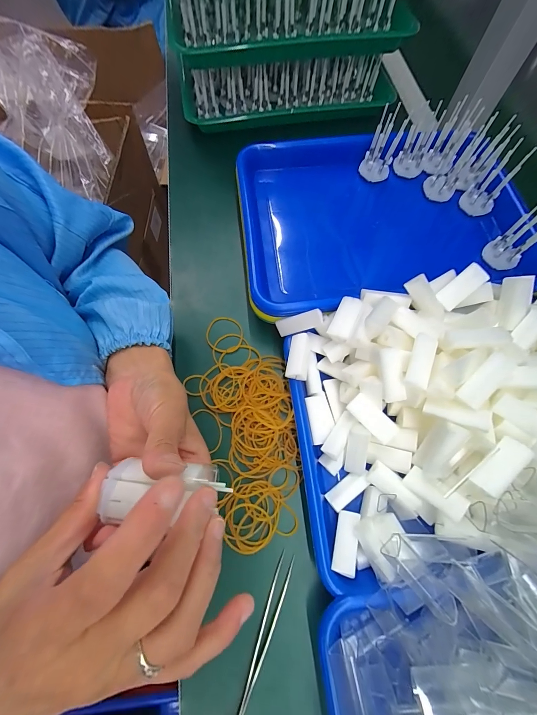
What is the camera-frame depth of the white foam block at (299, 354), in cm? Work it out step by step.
Edges: (303, 332), (295, 379)
Real span across the line of sight ≈ 4.7 cm
Span in pixels = √((303 − 295)² + (379 − 332)²) = 48 px
Focal length ≈ 290 px
Distance = focal length × real span ÷ span in pixels = 290 × 4.7 ÷ 48 = 28.4 cm
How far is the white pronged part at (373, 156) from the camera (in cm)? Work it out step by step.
Edges: (400, 102), (370, 183)
Real span across the line of sight ≈ 10.5 cm
Span in pixels = √((400 − 370)² + (183 − 102)²) = 86 px
Distance = focal length × real span ÷ span in pixels = 290 × 10.5 ÷ 86 = 35.4 cm
